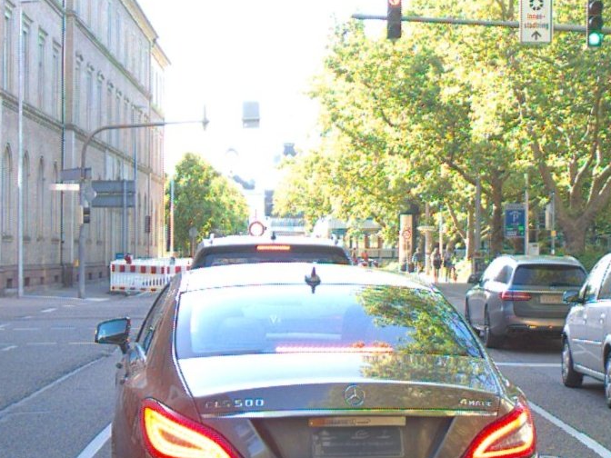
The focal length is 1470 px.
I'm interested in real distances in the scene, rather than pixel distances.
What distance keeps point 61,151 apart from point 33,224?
6491 mm

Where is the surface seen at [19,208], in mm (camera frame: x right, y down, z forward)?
(-9284, -620, 47875)

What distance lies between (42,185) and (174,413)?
48.0 meters

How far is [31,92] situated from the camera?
4999 centimetres

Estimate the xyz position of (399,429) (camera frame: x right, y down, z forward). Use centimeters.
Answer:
(37, 74, 569)

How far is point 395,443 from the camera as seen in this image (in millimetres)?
5735

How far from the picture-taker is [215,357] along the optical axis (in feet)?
18.5

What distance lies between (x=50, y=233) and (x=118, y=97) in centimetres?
1964

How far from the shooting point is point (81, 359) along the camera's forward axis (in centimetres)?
2127

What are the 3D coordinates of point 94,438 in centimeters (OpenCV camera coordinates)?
(-174, 164, 1207)

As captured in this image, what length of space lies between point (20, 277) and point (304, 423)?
42730 mm

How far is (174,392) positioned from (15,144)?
42.2 m

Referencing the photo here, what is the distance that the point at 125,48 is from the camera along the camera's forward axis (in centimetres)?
7386

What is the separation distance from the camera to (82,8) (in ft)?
196

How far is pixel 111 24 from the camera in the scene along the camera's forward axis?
69.3 metres

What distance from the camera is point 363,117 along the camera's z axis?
7200 cm

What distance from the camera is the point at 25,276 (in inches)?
1760
